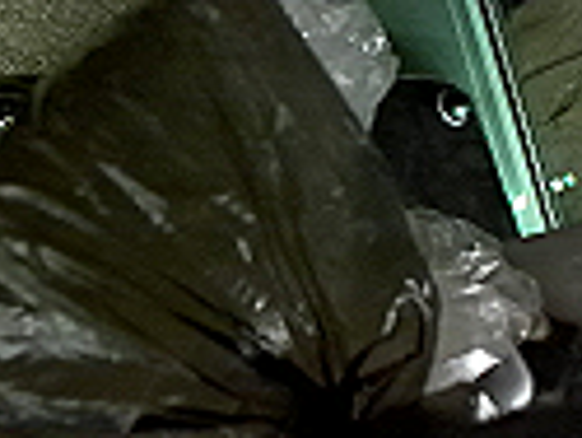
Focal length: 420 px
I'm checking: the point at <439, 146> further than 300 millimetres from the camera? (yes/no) Yes
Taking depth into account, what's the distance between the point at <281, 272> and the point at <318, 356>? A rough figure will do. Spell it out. Twenty-six millimetres
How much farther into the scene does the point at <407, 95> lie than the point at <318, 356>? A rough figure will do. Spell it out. Four hundred fifty-one millimetres
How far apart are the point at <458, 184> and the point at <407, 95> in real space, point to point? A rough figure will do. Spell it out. One hundred thirty-seven millimetres
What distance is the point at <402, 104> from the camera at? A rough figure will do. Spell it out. Five hundred sixty-seven millimetres
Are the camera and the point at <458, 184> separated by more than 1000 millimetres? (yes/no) No
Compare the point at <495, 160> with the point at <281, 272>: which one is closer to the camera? The point at <281, 272>
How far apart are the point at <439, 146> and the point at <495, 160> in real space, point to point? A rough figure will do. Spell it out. One hundred twenty-two millimetres
